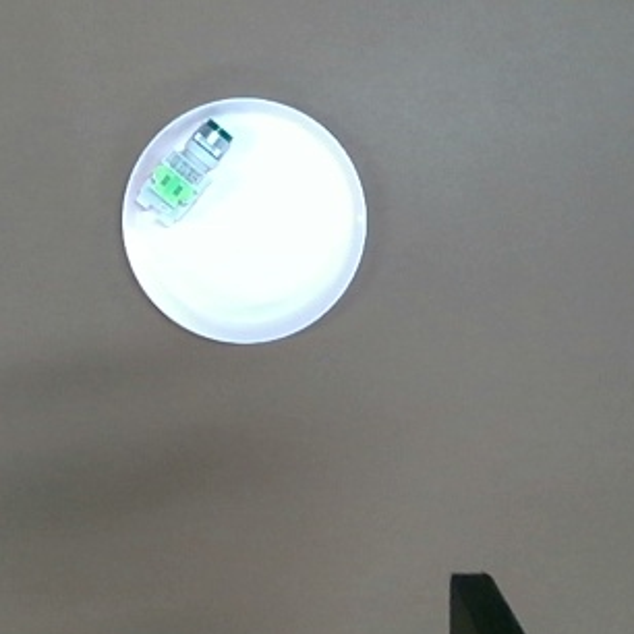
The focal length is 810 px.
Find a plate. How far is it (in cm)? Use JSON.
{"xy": [260, 255], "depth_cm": 62.2}
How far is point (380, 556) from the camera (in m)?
0.649
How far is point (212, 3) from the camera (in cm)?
60.6
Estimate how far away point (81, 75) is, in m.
0.613
